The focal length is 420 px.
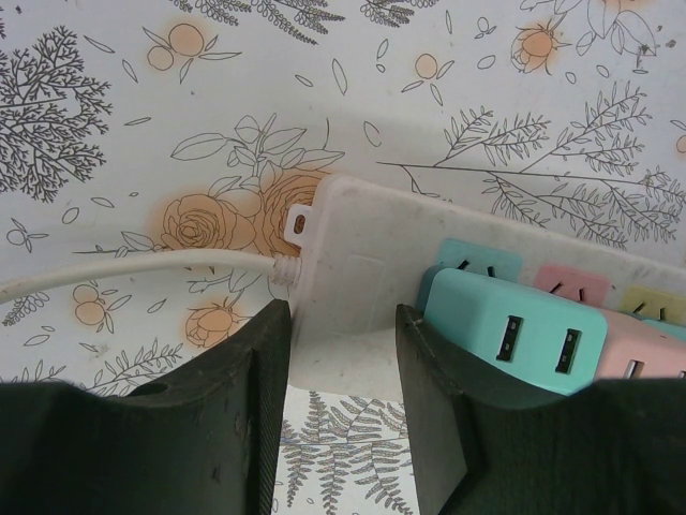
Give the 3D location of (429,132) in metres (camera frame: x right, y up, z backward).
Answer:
(0.037, 0.051, -0.170)

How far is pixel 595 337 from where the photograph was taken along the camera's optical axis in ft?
0.371

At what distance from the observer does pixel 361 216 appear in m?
0.138

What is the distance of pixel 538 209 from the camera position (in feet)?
0.615

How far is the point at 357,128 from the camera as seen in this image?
0.540 ft

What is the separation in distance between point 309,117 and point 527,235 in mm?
93

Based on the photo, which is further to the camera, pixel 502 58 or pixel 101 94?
pixel 502 58

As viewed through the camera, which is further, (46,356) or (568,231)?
(568,231)

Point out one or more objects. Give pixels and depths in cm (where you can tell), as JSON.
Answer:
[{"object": "white power strip", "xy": [343, 268], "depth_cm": 14.1}, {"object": "white cord", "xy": [139, 268]}]

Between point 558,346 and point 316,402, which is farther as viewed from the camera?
point 316,402

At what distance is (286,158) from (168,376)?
10.1 cm

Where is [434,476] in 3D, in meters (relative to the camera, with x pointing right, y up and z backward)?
(0.020, -0.047, -0.089)

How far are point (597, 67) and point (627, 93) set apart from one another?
2.0 cm

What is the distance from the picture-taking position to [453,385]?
3.02 inches

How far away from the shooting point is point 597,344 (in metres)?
0.114

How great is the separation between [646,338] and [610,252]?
0.175ft

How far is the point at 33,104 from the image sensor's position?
14.2 cm

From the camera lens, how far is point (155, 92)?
0.148m
